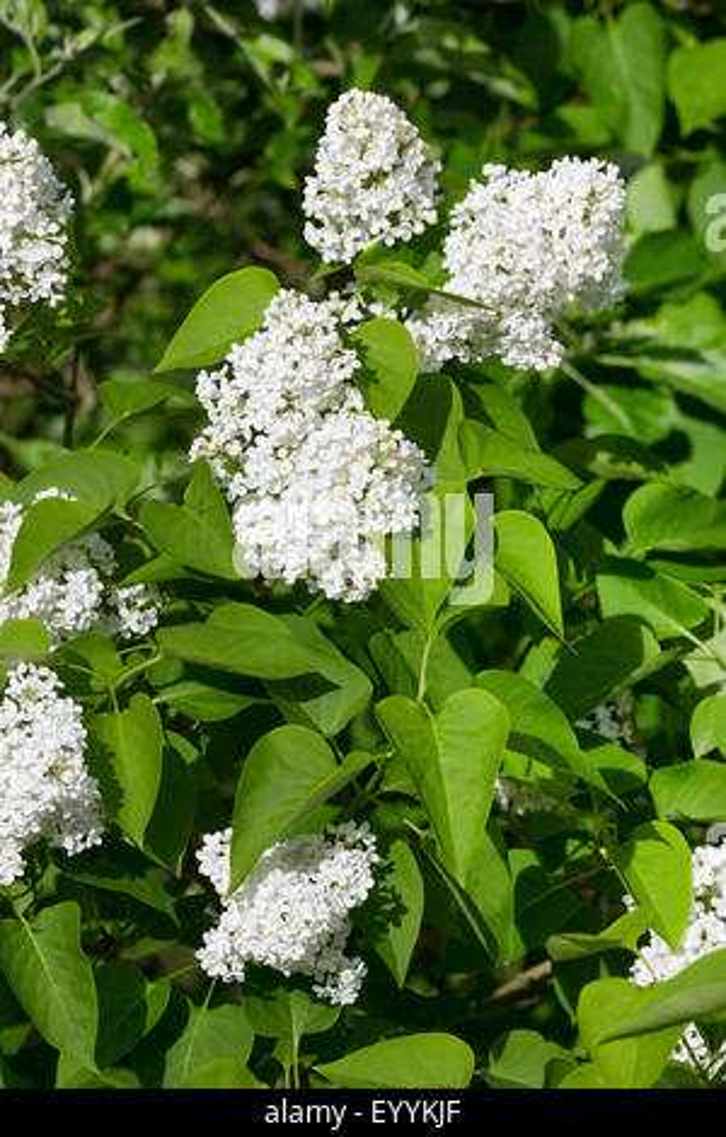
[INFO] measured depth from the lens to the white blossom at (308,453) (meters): 0.974
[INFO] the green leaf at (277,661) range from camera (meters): 0.953
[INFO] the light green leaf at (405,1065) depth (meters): 0.980
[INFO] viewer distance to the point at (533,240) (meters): 1.017
